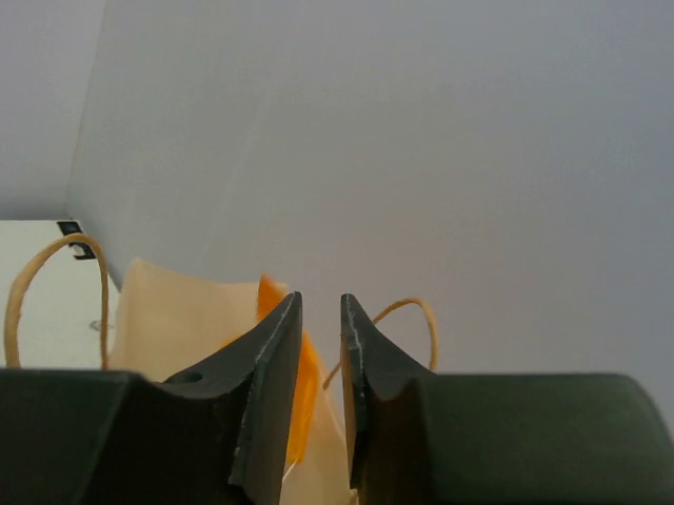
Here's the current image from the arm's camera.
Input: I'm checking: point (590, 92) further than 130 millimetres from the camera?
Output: yes
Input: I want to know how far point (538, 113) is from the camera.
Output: 286 millimetres
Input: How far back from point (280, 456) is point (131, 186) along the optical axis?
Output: 546 millimetres
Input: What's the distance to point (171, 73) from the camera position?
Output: 542 millimetres
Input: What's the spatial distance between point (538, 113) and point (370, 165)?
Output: 142 millimetres
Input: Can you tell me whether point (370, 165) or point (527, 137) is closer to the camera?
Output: point (527, 137)
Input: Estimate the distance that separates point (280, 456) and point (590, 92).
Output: 293 millimetres
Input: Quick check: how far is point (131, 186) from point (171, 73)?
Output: 194 millimetres
